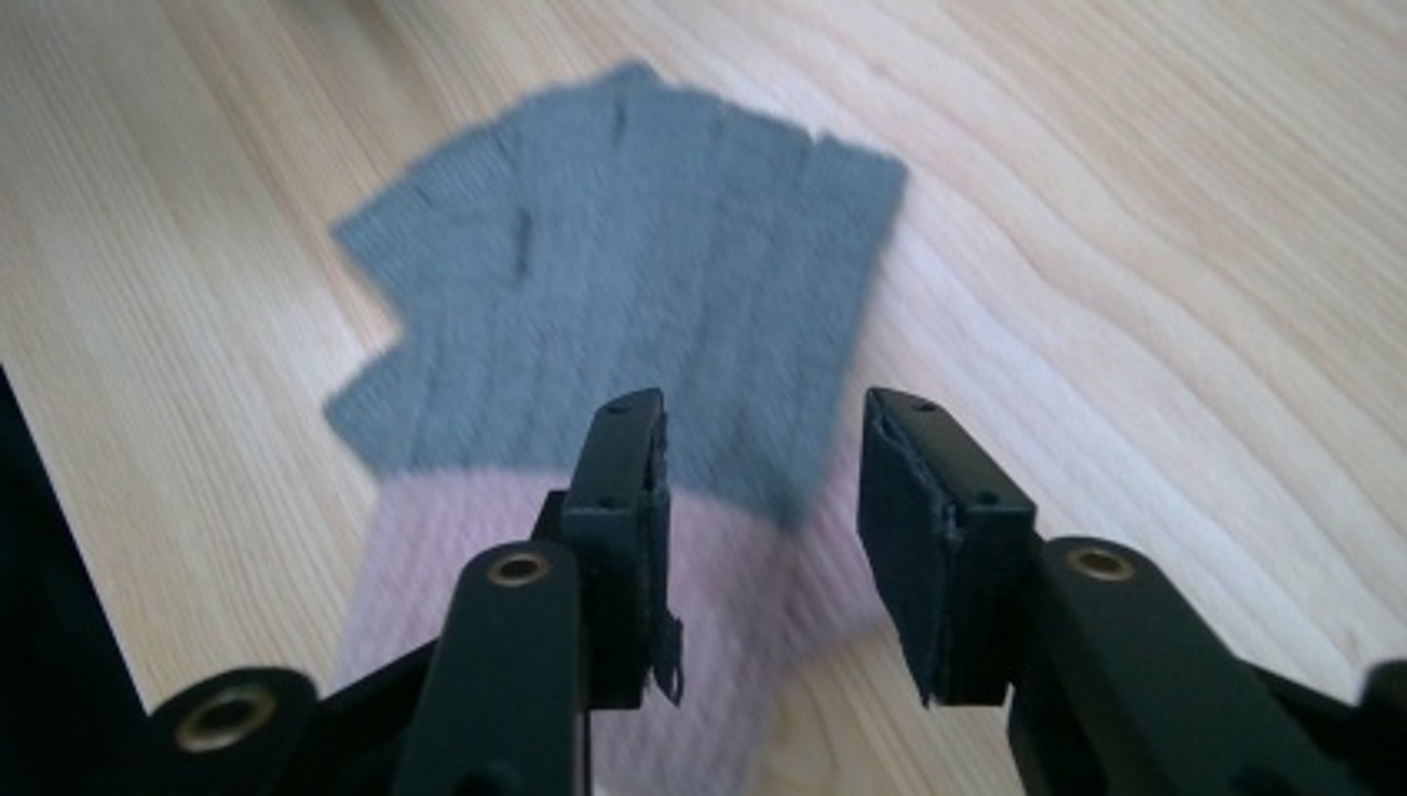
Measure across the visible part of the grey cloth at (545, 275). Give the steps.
Real size ≈ 12.8 cm
Edge pixels: (354, 253), (858, 312)
Size in pixels = √((858 − 354)² + (312 − 253)²) = 507 px
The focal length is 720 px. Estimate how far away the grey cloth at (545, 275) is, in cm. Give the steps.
Depth = focal length × real size ÷ size in pixels = 720 × 12.8 ÷ 507 = 18.2 cm
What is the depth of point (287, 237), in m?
0.19
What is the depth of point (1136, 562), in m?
0.07
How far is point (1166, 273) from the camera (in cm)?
16.8
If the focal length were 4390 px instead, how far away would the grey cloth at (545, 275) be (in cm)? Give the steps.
Depth = focal length × real size ÷ size in pixels = 4390 × 12.8 ÷ 507 = 110.8 cm
